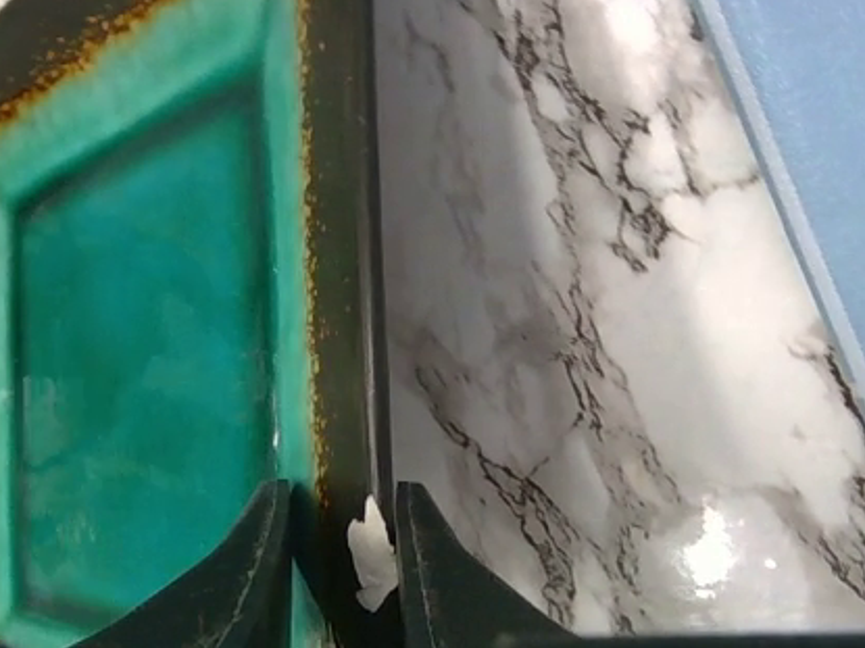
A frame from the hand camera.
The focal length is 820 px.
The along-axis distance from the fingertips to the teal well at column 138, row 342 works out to 2.3 inches.
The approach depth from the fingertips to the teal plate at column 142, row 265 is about 2.8 inches.
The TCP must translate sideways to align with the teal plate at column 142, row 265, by 2.1 inches left.
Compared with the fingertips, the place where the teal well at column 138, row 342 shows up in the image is higher.
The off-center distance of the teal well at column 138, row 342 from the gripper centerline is 2.2 inches left.
